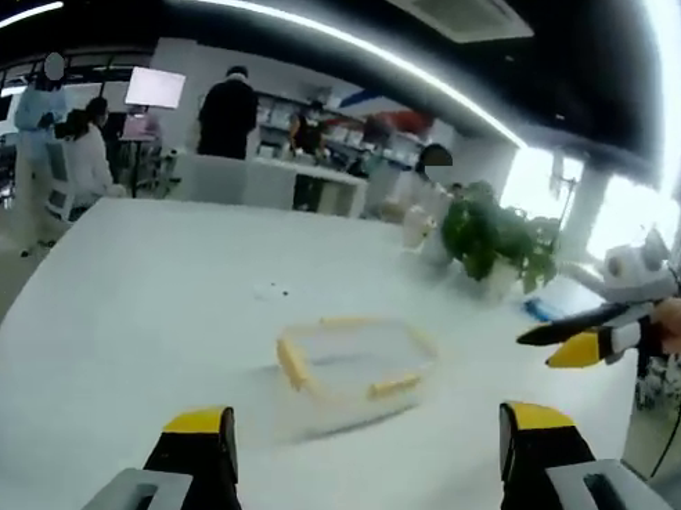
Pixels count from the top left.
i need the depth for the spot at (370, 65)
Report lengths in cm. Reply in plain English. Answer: From the viewpoint of this photo, the spot at (370, 65) is 409 cm away.
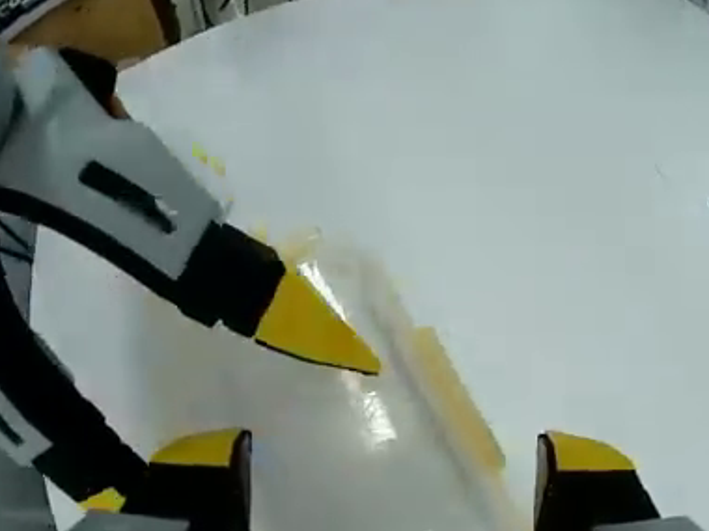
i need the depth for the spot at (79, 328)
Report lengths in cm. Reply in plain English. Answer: From the viewpoint of this photo, the spot at (79, 328) is 25 cm away.
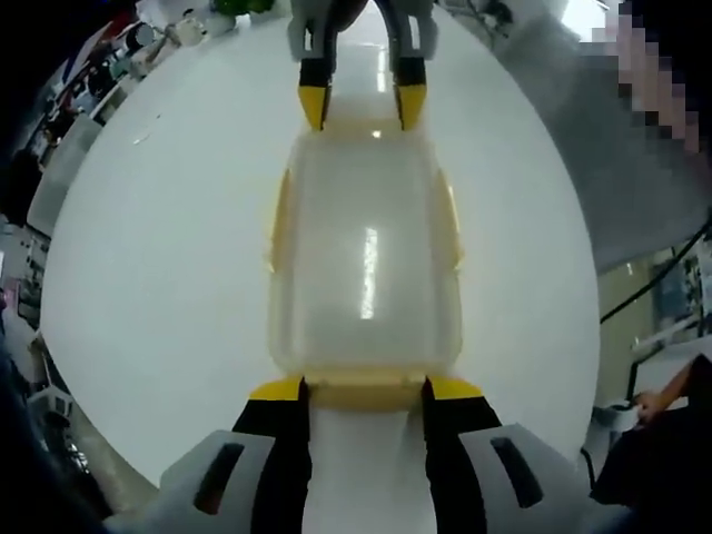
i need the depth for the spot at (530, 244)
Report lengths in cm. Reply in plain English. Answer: From the viewpoint of this photo, the spot at (530, 244) is 15 cm away.
